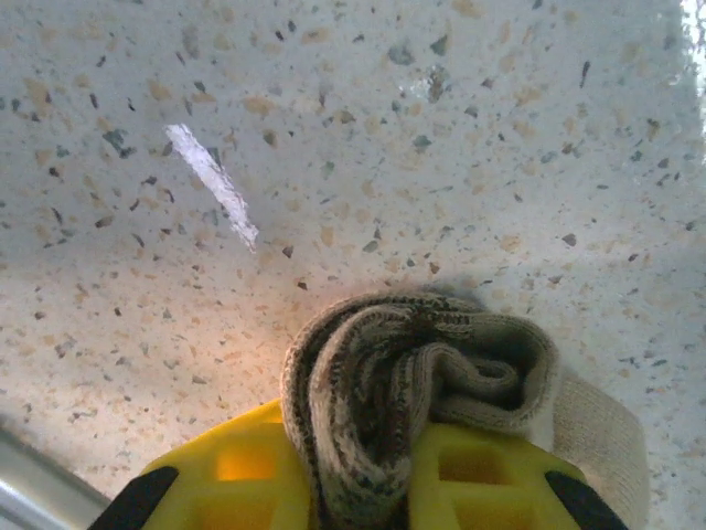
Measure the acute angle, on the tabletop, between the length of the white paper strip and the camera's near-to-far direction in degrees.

Approximately 32 degrees

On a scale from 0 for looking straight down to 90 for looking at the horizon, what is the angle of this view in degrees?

Approximately 30 degrees

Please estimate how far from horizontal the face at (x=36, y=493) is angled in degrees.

Approximately 0 degrees

